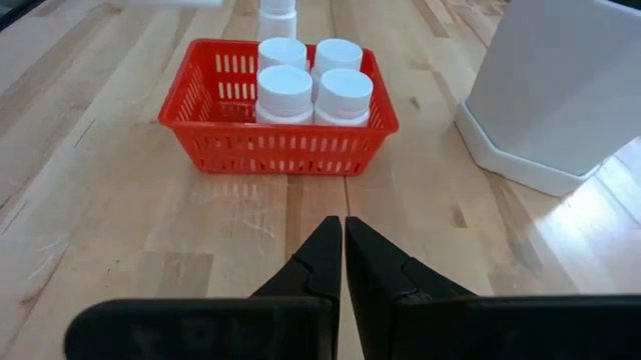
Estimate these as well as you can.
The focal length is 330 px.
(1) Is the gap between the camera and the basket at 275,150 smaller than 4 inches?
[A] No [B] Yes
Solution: A
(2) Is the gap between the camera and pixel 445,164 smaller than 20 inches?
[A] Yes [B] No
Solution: A
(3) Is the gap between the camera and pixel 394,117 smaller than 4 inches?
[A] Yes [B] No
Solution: B
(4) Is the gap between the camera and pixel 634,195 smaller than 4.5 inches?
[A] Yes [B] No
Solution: B
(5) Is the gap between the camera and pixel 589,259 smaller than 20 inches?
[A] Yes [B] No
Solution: A
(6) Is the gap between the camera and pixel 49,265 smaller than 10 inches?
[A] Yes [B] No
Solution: A
